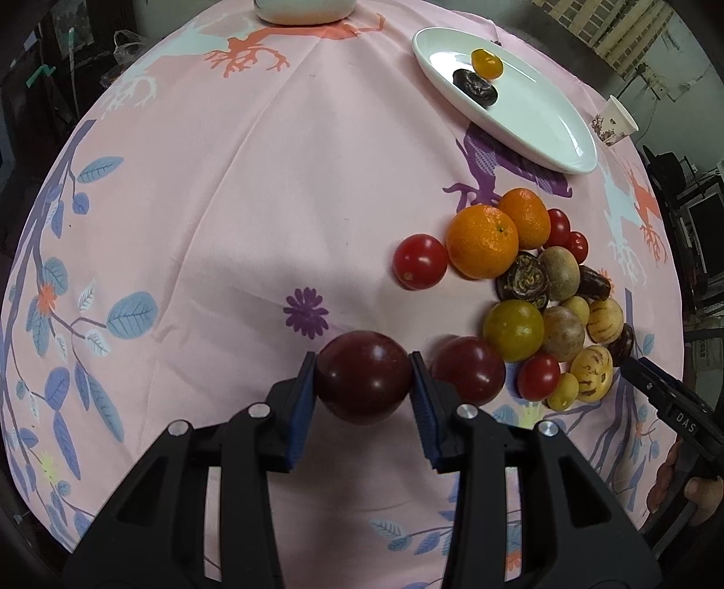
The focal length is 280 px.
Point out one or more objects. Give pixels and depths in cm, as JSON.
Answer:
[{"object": "dark red plum", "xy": [365, 383], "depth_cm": 9.9}, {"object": "green tomato", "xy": [514, 331], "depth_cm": 13.6}]

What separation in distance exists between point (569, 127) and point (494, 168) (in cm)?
20.9

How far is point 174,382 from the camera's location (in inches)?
4.80

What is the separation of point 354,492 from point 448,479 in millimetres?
57

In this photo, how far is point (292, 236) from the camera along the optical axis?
0.16 meters

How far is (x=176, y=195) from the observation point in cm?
14.5

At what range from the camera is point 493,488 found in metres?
0.04

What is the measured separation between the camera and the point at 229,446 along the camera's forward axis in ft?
0.19

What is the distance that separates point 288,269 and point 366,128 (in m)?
0.12

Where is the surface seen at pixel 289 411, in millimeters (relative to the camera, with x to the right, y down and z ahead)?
(-22, 37, 76)

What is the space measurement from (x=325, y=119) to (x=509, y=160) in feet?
0.55

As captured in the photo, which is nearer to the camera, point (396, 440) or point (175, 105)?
point (396, 440)

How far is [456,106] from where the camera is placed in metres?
0.20

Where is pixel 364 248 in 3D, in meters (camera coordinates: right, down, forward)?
(0.001, -0.024, 0.164)

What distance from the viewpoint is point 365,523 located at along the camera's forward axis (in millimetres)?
120

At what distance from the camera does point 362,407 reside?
0.326ft

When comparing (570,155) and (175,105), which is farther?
(570,155)

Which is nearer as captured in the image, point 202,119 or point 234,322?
point 234,322
